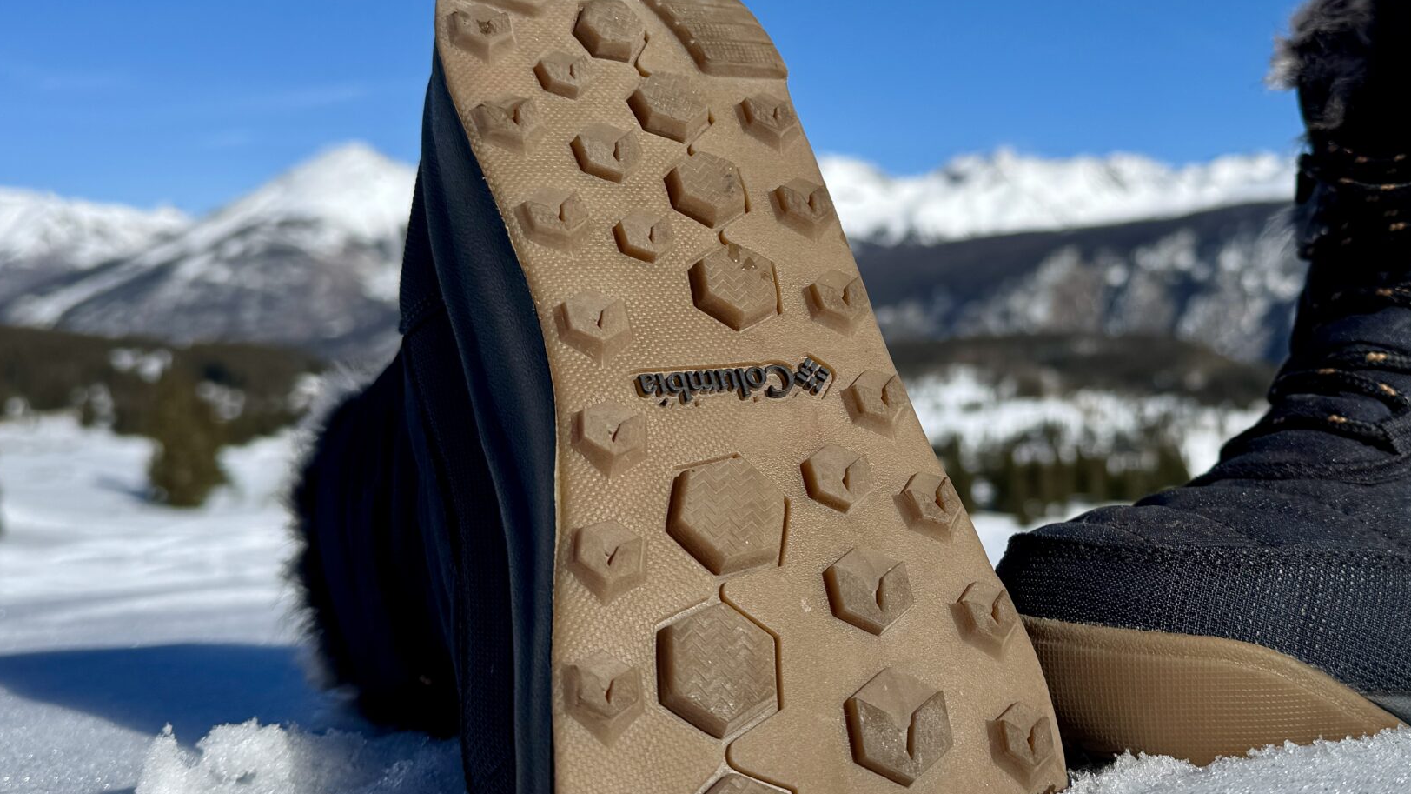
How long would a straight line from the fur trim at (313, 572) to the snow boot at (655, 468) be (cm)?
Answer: approx 21.6 cm
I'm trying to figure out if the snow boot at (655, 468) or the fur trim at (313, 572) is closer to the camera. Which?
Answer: The nearer one is the snow boot.
